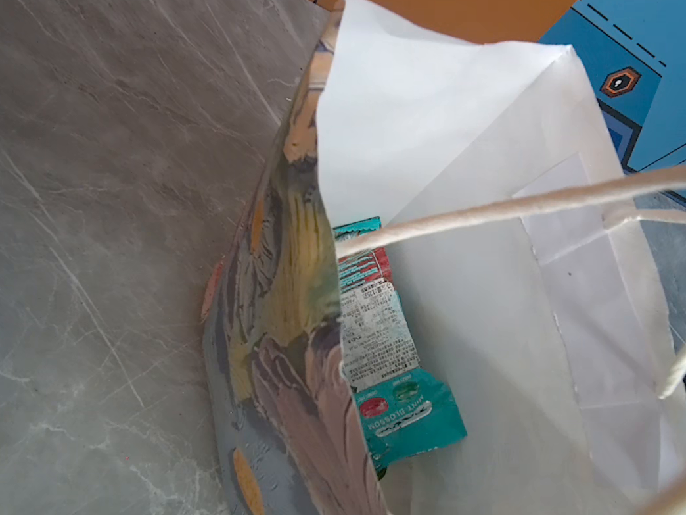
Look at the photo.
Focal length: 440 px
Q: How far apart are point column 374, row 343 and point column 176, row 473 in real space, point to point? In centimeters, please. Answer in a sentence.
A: The Euclidean distance from point column 374, row 343 to point column 176, row 473 measures 15.9 centimeters.
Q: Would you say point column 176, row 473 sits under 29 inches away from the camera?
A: Yep
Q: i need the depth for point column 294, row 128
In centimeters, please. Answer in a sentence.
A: The distance between the lens and point column 294, row 128 is 13.4 centimeters.
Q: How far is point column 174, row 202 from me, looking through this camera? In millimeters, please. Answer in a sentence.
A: Point column 174, row 202 is at a depth of 376 millimeters.
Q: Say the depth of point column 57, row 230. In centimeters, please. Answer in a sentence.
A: Point column 57, row 230 is at a depth of 33.6 centimeters.
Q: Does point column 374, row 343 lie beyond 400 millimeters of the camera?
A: Nope
